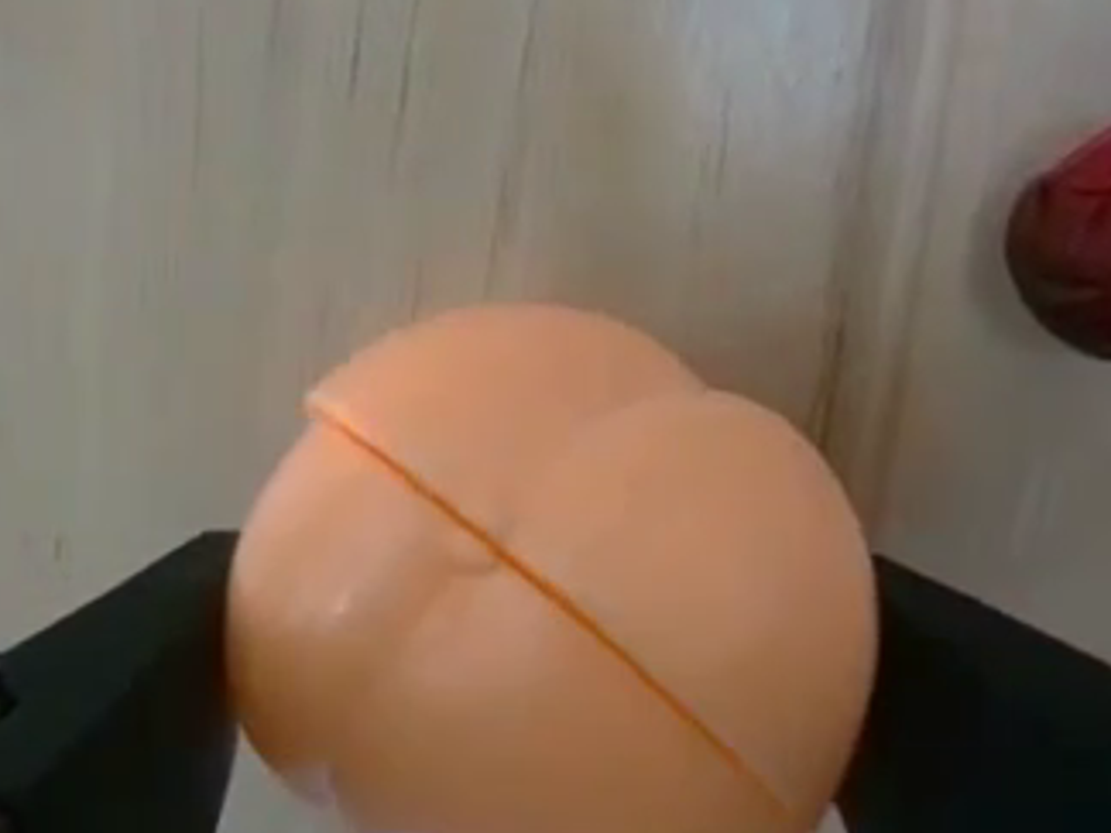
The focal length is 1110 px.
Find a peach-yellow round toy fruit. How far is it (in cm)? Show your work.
Pixel: (553, 611)
Opposite edges: (261, 495), (838, 775)
Apparent span = √((838 − 261)² + (775 − 495)²) = 641 px
Actual span ≈ 4.8 cm
Depth = focal length × actual span ÷ apparent span = 1110 × 4.8 ÷ 641 = 8.3 cm
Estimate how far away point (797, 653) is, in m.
0.077
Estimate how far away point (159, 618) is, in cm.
8.5
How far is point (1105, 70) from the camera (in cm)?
10.4
